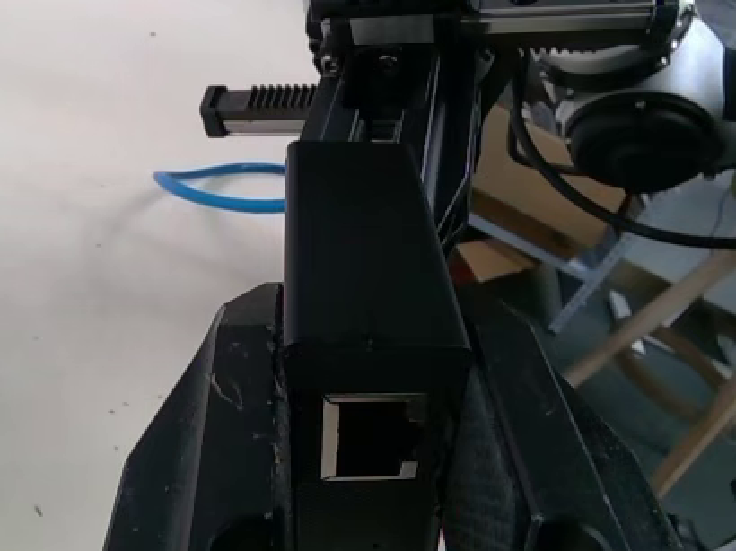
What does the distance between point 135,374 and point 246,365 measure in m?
0.201

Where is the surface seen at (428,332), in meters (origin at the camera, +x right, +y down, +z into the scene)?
(0.006, 0.006, 0.072)

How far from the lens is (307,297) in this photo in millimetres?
74

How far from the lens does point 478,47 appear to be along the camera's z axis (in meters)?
0.163

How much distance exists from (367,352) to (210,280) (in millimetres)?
254

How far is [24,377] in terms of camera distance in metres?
0.231

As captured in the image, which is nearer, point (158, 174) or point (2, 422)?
point (2, 422)

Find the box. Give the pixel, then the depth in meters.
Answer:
(370,334), 0.070 meters

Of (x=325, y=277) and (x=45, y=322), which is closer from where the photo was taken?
(x=325, y=277)

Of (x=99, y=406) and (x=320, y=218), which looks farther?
(x=99, y=406)

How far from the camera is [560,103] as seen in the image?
1.069 feet

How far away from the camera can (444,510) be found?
0.267 feet

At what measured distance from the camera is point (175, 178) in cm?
35.7

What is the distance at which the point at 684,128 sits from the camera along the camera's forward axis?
0.316 meters

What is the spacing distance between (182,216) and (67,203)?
0.180 feet

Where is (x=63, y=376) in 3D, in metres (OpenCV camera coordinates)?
(-0.107, 0.036, 0.240)

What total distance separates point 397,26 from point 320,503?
0.113 m

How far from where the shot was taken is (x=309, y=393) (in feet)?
0.232
